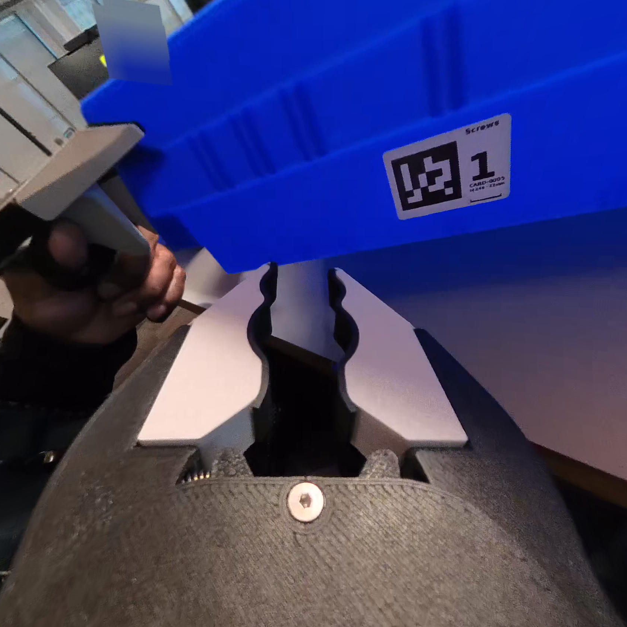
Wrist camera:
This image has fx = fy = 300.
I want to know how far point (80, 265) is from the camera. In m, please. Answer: 0.162
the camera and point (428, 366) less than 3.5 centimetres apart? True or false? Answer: False
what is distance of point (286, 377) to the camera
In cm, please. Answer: 19.5
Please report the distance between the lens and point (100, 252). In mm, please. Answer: 169
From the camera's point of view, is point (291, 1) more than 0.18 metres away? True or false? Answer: False
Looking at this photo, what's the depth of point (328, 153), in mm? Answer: 117
